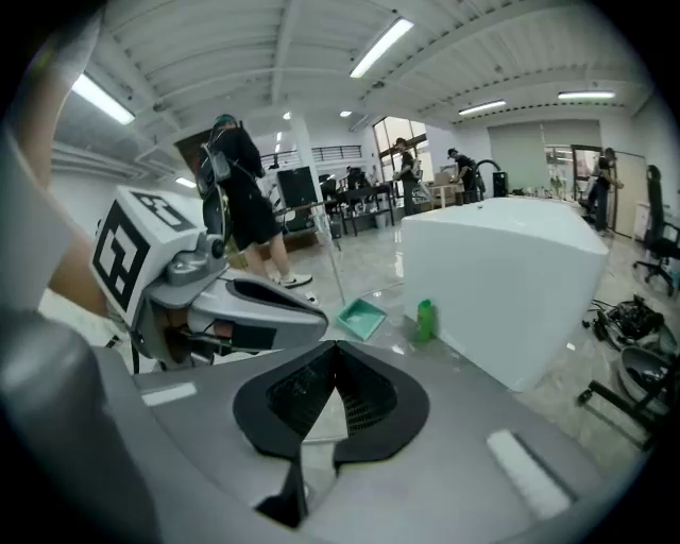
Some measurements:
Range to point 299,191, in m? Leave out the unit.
1.758
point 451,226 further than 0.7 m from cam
no
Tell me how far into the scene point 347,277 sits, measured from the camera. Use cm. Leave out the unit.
144.3
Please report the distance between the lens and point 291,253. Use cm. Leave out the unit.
268.6
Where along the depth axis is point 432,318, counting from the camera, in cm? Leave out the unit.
64.2
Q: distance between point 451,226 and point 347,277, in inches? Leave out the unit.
41.4
